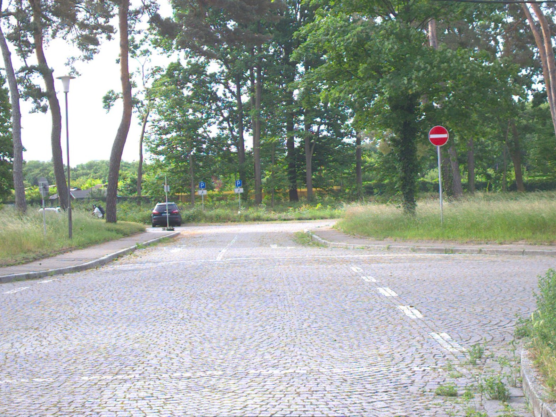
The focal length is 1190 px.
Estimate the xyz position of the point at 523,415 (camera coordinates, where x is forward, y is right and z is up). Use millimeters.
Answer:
(8146, 1678, -1403)

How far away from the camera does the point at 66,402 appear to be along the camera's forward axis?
906cm

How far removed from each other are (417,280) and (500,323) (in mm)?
6688

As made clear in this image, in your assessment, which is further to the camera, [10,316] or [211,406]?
[10,316]

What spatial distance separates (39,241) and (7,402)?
2435 cm

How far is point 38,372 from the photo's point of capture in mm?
10597

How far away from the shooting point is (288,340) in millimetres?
12244

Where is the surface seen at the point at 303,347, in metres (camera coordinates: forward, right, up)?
(11.79, 0.26, -1.37)

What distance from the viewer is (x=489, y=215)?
109ft

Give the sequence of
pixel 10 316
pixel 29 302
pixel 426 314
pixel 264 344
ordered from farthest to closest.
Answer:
pixel 29 302
pixel 10 316
pixel 426 314
pixel 264 344

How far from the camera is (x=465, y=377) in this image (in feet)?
31.6

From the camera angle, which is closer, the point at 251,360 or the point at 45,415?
the point at 45,415

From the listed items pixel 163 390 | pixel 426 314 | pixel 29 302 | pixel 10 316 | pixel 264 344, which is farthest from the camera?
pixel 29 302

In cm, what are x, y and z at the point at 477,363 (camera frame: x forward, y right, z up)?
(1045, 175, -135)

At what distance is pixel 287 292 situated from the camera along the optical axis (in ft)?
60.5

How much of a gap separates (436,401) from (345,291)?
963 cm

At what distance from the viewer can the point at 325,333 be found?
13.0 meters

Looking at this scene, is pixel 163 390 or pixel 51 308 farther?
pixel 51 308

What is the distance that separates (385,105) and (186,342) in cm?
2940

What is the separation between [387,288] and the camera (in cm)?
1862

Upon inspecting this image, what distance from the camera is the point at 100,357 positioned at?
1133 centimetres

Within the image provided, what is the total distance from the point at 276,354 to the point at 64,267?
1709 centimetres

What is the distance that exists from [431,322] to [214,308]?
3.48 m
